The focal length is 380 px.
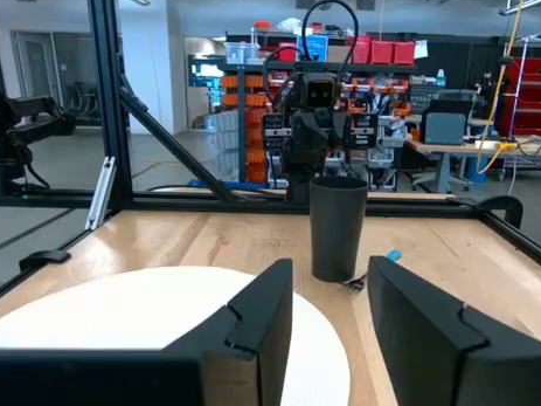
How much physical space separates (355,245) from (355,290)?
5.8cm

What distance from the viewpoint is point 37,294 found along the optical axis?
1.534 ft

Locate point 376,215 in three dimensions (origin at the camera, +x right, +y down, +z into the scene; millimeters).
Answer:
(214, 26, 744)

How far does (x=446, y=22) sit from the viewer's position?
4.530 m

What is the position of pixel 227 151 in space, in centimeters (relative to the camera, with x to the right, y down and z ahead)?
(-33.0, -40.0, 297.5)

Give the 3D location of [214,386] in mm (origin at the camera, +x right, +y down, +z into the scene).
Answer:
(-5, 18, 37)

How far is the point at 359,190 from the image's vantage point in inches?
17.85

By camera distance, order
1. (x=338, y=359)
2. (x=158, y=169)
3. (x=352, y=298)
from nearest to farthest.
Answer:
(x=338, y=359) → (x=352, y=298) → (x=158, y=169)

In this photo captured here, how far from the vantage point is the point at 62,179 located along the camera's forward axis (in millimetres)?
3612

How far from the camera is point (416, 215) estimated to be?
74.1 centimetres

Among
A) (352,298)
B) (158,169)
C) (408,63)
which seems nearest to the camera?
(352,298)

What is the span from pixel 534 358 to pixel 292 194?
28.24 inches

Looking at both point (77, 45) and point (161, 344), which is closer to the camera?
point (161, 344)

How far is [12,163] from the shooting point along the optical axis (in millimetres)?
781

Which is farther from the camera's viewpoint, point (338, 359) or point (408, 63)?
point (408, 63)

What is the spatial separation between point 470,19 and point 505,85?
1556 millimetres

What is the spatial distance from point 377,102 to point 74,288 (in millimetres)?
2054

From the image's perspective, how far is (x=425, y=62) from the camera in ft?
14.363

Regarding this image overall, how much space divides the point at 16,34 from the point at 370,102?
192.81 inches

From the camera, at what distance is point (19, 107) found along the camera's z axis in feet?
2.463

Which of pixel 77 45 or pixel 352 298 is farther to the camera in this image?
pixel 77 45

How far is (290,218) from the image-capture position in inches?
28.92

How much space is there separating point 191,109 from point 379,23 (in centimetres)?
275.1
